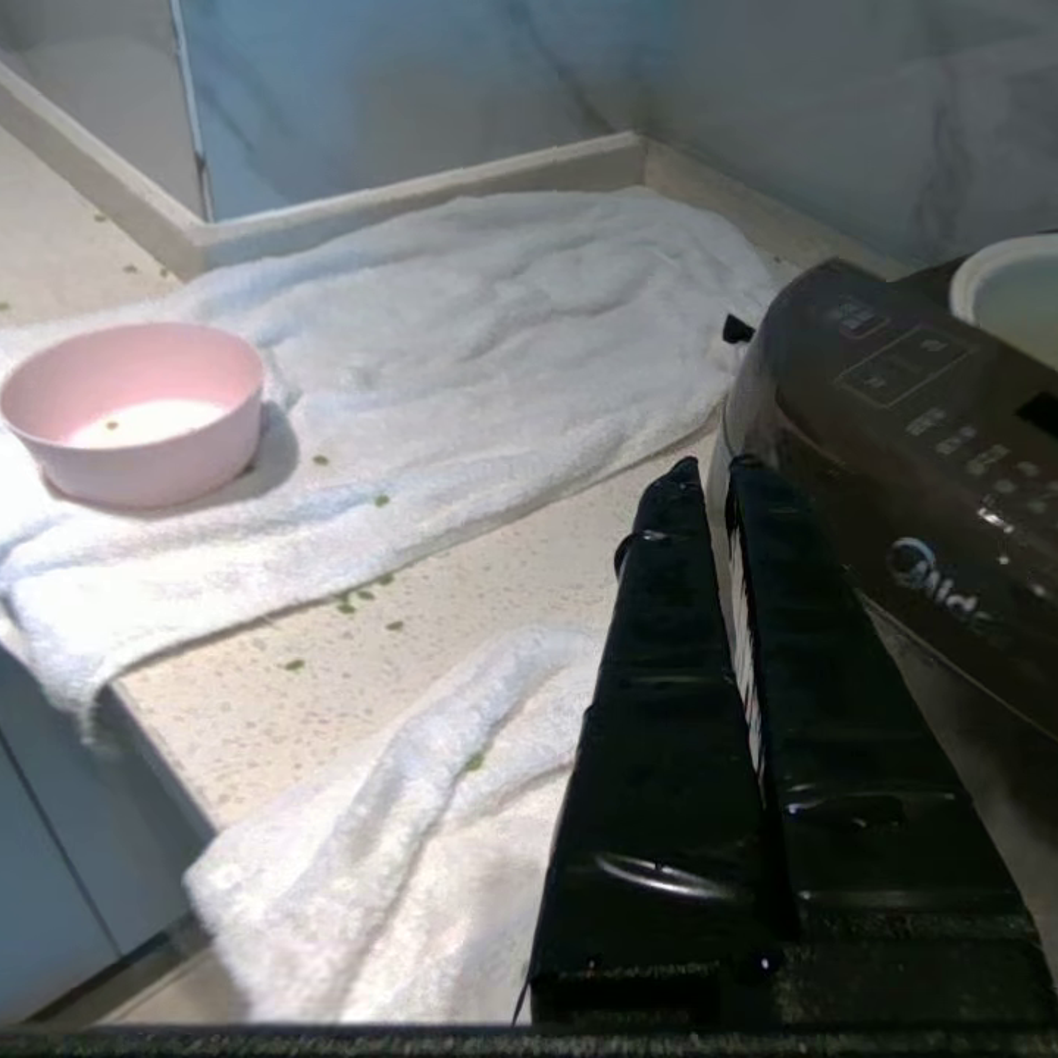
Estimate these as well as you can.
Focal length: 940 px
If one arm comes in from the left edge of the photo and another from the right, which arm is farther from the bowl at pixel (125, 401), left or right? right
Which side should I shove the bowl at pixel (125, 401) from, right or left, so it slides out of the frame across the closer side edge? right
